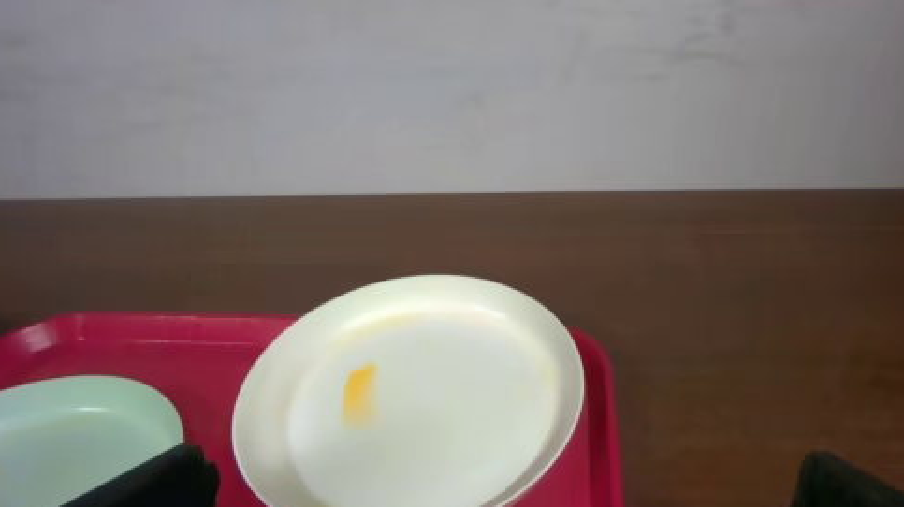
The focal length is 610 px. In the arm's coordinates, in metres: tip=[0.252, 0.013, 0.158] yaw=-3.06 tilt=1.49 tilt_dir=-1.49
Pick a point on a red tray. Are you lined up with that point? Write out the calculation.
Red tray: pixel (603, 464)
Going straight down, the gripper lands: below the image
Error right in the image ≈ 0.041 m
Error up in the image ≈ 0.141 m
Image right, in the arm's axes = (cos(yaw), sin(yaw)) = (cos(-3.06), sin(-3.06)) = (-0.997, -0.082)
Image up, in the arm's axes = (-sin(yaw), cos(yaw)) = (0.082, -0.997)
Move = error right * image right + error up * image up = 0.041 * (-0.997, -0.082) + 0.141 * (0.082, -0.997) = (-0.029, -0.144) m
New position = tip + move = (0.252, 0.013) + (-0.029, -0.144) = (0.223, -0.131) m
Distance to move = sqrt((-0.029)^2 + (-0.144)^2) = 0.147 m
Lined up (within 0.02 m)? 0.147 >= 0.02, so no
